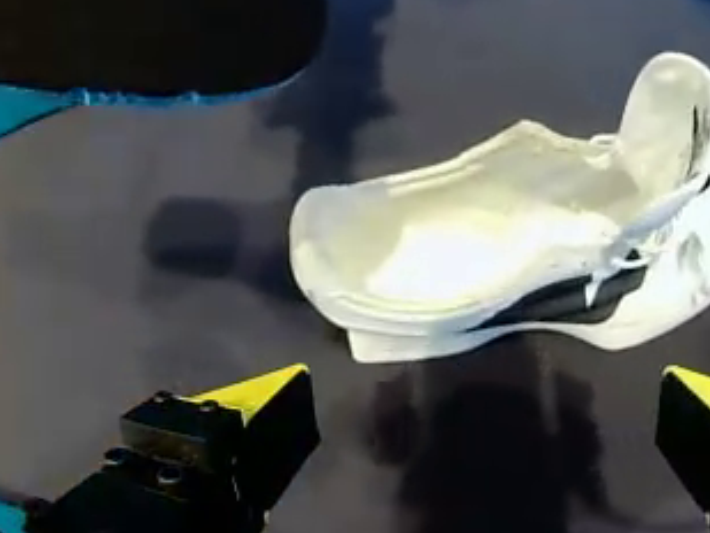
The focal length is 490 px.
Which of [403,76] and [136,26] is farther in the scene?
[403,76]

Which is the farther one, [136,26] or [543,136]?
[543,136]

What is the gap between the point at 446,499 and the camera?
265 millimetres

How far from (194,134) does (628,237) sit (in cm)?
35.1

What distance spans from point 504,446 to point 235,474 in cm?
22.8

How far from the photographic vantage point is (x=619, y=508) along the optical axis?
23.5 cm

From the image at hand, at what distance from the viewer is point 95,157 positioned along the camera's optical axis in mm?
421

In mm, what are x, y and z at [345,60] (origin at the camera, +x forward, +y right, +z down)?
(384, -14, -170)

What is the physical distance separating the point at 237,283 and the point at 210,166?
10.5 cm

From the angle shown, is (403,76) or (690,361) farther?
(403,76)

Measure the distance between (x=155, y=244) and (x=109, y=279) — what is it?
0.054 metres

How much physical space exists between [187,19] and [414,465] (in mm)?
259

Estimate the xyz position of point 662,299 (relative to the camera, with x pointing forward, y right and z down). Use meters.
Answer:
(0.225, 0.163, 0.023)

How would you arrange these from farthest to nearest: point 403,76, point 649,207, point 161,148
1. point 161,148
2. point 403,76
3. point 649,207

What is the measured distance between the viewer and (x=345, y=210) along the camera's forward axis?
222 millimetres

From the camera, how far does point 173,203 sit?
0.377 metres

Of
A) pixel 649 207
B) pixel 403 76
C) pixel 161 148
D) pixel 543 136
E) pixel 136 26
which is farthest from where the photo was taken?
pixel 161 148

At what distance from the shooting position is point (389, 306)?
8.77 inches

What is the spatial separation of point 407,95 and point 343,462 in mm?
268

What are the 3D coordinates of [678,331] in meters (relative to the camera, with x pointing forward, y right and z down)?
(0.256, 0.199, 0.049)

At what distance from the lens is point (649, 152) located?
0.183 meters

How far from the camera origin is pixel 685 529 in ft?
0.714

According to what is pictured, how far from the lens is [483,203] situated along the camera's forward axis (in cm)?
26.0
